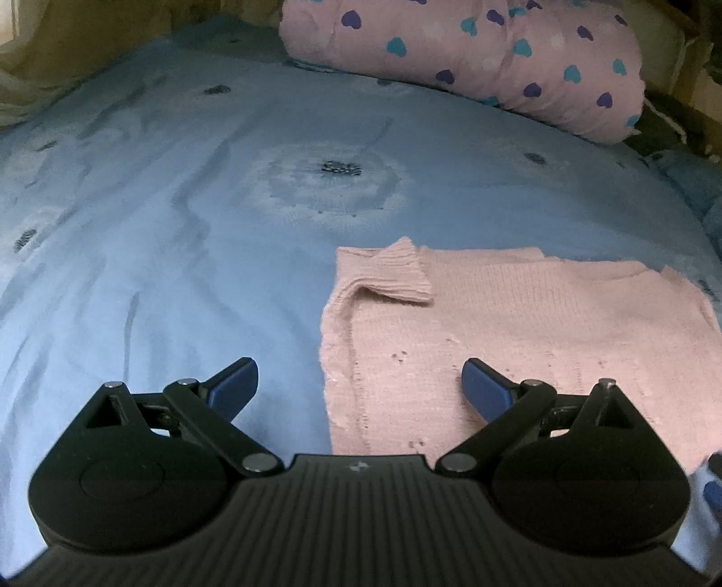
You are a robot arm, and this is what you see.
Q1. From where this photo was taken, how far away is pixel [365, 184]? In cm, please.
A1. About 34.3 cm.

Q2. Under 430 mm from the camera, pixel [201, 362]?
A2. Yep.

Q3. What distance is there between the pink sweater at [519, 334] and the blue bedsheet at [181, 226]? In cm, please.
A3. About 29.2 cm.

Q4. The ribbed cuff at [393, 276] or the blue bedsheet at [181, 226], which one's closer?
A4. The ribbed cuff.

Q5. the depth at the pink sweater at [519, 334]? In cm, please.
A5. About 21.0 cm.

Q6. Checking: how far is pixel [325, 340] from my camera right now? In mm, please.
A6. About 181 mm.

